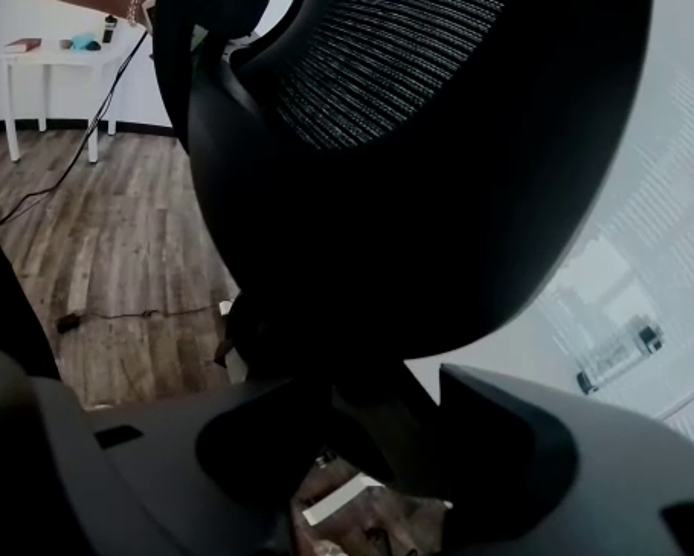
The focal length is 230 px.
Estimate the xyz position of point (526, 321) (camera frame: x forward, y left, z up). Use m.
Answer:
(0.520, -0.494, -0.135)

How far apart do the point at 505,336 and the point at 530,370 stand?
0.349 ft

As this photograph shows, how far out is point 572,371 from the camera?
0.44 m

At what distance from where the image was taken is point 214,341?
3.403ft

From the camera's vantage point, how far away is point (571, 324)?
0.46 meters

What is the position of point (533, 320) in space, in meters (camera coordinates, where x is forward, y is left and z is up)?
(0.525, -0.523, -0.134)

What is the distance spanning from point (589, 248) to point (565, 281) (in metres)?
0.12

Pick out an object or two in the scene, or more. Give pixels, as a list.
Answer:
- backrest (415, 81)

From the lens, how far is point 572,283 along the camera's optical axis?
44.9 centimetres

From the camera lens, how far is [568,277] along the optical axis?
1.503 ft

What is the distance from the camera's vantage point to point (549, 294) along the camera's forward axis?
504 mm

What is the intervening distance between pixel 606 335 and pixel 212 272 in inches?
66.06

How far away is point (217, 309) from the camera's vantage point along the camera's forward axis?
1.13 metres

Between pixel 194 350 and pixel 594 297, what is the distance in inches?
58.43

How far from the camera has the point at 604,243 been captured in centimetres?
36.7
